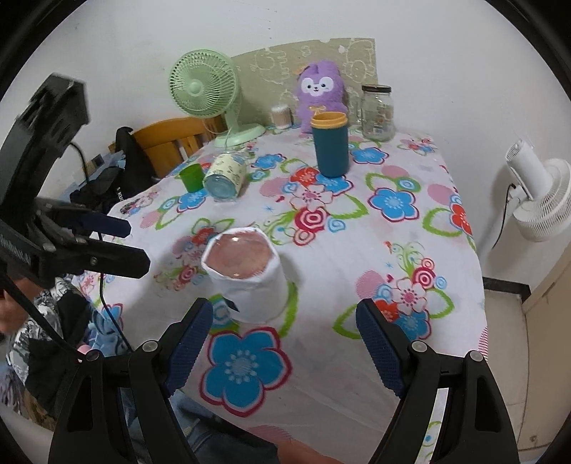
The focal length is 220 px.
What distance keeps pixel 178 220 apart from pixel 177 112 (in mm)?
704

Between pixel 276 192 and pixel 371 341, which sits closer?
pixel 371 341

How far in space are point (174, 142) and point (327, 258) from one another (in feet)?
3.16

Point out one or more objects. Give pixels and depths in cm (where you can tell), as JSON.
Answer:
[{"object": "purple plush toy", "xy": [318, 92], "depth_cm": 47.6}, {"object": "small green cup", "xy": [191, 178], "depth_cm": 41.5}, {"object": "white floor fan", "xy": [538, 200]}, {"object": "glass jar", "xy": [377, 111]}, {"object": "flowered tablecloth", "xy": [357, 250], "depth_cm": 25.0}, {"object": "green desk fan", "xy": [207, 92], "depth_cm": 45.4}]

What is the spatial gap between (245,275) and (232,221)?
18.7cm

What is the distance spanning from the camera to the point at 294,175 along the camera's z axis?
0.40 m

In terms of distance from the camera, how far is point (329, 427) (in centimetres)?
12.7

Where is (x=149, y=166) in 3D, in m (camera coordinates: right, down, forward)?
(-0.736, -0.420, 0.985)

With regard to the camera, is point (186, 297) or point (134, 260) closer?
point (134, 260)

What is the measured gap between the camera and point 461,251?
21.3 cm

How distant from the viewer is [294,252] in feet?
0.87

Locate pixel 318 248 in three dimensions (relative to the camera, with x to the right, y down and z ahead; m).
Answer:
(0.041, 0.006, 0.263)

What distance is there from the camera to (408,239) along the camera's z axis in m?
0.24

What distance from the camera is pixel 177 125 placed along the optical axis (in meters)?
0.76

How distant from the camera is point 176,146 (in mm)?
878

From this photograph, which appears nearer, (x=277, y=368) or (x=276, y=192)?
(x=277, y=368)

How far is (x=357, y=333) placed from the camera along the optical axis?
0.18 metres
